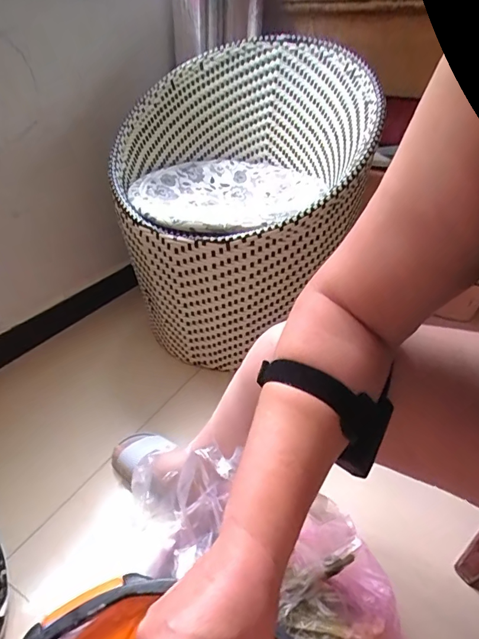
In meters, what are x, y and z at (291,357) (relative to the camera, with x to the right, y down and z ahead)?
(0.041, 0.030, 0.332)

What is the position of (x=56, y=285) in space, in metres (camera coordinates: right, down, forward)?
(-0.631, -0.117, 1.432)

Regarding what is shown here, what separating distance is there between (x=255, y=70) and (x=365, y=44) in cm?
30.2

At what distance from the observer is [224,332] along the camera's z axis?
95.4 cm

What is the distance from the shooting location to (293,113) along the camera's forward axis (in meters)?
1.062

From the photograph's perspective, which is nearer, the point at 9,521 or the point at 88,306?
the point at 9,521

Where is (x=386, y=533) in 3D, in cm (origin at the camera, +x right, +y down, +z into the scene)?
(24.3, 35.5, 68.8)

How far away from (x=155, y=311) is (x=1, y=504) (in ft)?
1.801

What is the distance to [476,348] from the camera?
38.7 cm

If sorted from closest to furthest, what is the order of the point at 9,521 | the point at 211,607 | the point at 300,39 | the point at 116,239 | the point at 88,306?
the point at 211,607, the point at 9,521, the point at 300,39, the point at 88,306, the point at 116,239

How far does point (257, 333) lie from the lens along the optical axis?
0.962 metres

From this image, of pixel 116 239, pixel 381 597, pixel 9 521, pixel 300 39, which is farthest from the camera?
pixel 116 239

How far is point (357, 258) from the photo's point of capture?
12.63 inches

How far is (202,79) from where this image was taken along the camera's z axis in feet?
3.594

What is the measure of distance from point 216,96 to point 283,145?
0.729 ft

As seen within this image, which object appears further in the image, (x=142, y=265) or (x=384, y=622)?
(x=142, y=265)

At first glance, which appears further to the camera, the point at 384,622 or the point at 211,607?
the point at 384,622

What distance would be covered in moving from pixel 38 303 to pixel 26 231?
0.929 ft

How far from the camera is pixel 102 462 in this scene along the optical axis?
105.1 cm

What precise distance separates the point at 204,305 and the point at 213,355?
0.529ft

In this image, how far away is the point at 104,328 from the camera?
3.990ft

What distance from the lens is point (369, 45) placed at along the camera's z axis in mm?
1095

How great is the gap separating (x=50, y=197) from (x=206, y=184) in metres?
0.447
